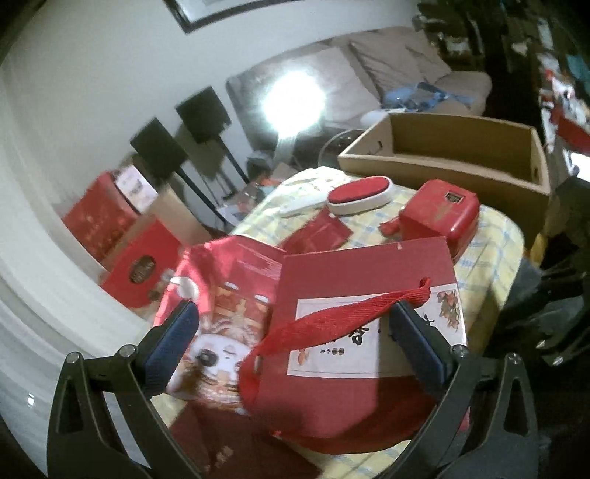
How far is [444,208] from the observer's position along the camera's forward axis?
0.697 feet

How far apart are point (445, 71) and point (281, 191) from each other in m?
1.830

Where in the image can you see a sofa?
(405, 73)

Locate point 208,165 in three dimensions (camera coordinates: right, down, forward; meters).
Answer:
(-0.460, -0.404, 1.130)

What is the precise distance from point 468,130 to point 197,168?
117.9 centimetres

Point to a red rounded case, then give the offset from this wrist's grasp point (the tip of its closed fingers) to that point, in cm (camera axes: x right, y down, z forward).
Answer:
(439, 216), offset (15.4, -6.0, 7.8)

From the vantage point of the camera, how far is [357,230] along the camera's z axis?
0.366 meters

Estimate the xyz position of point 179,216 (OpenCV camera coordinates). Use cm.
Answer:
(-42.4, -9.1, 77.3)

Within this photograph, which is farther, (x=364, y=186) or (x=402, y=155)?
(x=402, y=155)

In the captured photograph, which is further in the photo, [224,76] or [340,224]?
[224,76]

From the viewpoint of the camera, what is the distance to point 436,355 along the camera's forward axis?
0.223 ft

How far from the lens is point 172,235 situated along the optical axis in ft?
2.319

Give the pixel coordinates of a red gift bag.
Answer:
[354, 368]

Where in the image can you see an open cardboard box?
(461, 147)

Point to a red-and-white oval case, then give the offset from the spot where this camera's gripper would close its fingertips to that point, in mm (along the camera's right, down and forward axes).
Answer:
(358, 193), offset (112, -117, 255)

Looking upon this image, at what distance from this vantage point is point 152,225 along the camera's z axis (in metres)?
0.651

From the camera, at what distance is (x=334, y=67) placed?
936mm

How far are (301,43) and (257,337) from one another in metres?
1.564

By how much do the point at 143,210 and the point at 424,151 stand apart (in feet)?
3.037

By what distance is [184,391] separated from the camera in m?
0.159

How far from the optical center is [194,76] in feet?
2.856

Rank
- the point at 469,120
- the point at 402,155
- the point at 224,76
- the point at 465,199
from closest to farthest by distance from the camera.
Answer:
the point at 465,199 < the point at 469,120 < the point at 402,155 < the point at 224,76
